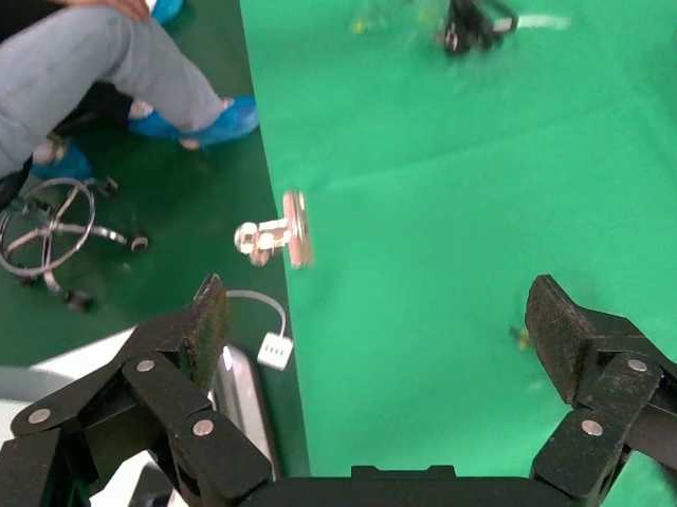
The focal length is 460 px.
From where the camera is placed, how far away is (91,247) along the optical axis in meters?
1.512

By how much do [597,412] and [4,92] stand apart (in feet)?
3.892

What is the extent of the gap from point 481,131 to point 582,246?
0.466 feet

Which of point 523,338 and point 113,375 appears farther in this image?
point 523,338

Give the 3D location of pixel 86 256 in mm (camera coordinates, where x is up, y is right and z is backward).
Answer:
(-9, -819, -1504)

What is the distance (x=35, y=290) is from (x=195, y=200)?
59.0 centimetres

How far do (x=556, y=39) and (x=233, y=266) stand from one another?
3.632 ft

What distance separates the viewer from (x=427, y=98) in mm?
465

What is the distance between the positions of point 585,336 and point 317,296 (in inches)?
11.14

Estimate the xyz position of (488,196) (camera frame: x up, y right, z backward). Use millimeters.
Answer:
(48, 128, -393)

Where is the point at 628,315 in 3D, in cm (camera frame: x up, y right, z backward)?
(-4.5, 20.9, -32.6)

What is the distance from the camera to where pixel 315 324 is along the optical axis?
374 mm

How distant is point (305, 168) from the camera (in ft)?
1.477

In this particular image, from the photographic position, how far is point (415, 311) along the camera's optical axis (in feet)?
1.183

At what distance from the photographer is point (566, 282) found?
34.4 centimetres

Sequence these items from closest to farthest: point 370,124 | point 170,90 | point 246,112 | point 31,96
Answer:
point 370,124 < point 31,96 < point 170,90 < point 246,112

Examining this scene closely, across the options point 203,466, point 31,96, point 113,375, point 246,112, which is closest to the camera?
point 203,466

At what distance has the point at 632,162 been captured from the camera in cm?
37.8

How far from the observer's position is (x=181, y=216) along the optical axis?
1499 mm

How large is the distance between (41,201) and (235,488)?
163.0cm

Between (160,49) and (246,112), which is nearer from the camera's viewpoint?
(160,49)

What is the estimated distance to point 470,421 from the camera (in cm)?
32.3

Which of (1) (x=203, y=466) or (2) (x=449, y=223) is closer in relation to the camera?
(1) (x=203, y=466)
